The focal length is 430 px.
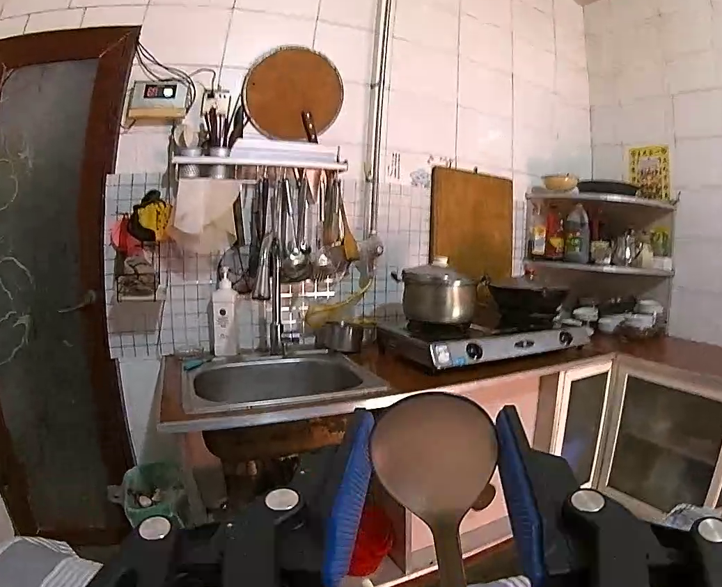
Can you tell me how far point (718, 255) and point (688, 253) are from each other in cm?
16.9

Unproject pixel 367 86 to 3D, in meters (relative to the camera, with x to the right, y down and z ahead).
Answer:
(0.003, -0.802, 1.542)

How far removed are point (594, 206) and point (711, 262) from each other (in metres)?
0.633

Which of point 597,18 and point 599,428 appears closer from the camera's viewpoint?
point 599,428

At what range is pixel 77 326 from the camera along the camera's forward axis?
1228 millimetres

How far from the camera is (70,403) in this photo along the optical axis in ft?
4.032

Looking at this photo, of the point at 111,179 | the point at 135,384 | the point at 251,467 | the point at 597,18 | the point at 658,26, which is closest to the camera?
the point at 111,179

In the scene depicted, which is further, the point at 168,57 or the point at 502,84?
the point at 502,84

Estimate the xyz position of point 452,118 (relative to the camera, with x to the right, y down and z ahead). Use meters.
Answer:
(0.371, -0.755, 1.713)

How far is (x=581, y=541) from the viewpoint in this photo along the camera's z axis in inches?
2.42

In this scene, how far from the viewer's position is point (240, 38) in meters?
1.324

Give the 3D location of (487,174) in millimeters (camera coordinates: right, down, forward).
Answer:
(542, -532, 1792)

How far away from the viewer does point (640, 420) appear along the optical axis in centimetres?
133.6

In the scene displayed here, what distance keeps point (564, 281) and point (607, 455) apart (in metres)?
0.921

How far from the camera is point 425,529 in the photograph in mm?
1169

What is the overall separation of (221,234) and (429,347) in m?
0.717

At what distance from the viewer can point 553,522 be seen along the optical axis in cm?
6.7

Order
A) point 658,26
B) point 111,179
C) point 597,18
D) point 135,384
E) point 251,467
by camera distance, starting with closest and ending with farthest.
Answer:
1. point 111,179
2. point 135,384
3. point 251,467
4. point 658,26
5. point 597,18

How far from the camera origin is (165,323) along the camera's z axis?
1.346 m

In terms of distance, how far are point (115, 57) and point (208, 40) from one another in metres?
0.344

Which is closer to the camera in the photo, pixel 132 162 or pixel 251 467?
pixel 132 162

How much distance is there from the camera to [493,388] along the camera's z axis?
1247 millimetres

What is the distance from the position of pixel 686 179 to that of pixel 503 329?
1248 millimetres
